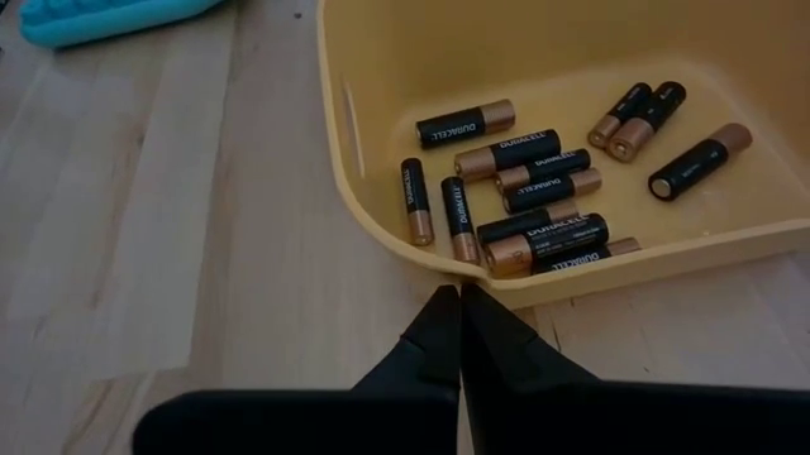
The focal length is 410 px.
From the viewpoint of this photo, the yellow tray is 7.8 inches away.
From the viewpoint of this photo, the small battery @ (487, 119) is 7.9 inches away.
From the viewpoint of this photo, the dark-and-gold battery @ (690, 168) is 6.9 inches away.
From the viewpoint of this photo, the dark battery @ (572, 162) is 7.3 inches away.
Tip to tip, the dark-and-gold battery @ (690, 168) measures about 2.0 inches.
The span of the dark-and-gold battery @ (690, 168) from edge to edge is 0.5 inches.
